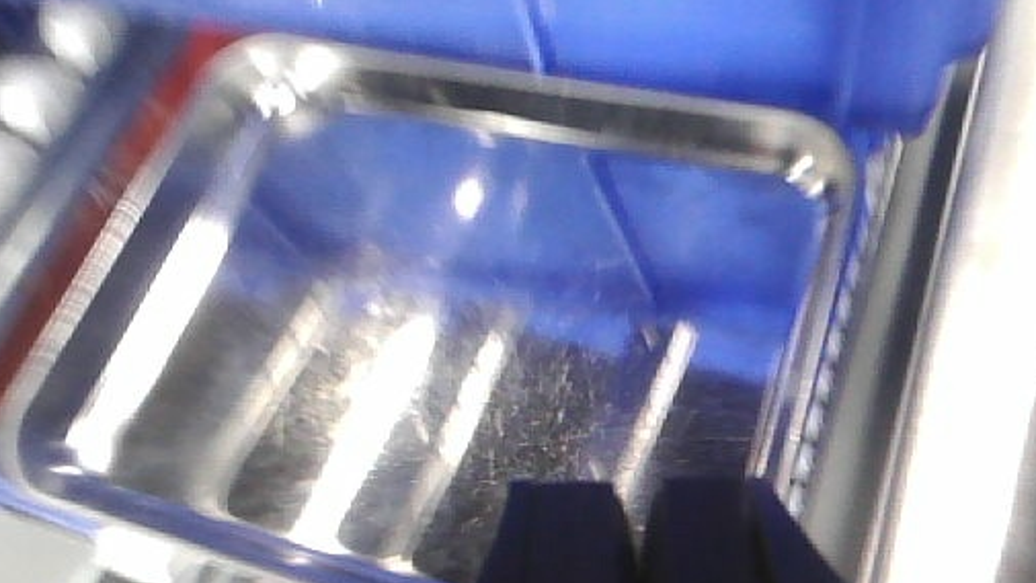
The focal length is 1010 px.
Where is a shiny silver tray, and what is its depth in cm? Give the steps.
Position in the image: (399, 286)
Opposite edges: (77, 283), (812, 393)
Size in the image = sqrt((812 - 77)**2 + (393 - 283)**2) = 743 px
Actual size ~ 24.5 cm
Depth = focal length * actual size / size in the image = 1010 * 24.5 / 743 = 33.3 cm
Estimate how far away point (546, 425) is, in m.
0.31
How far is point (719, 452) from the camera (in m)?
0.31
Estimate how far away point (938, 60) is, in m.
0.29
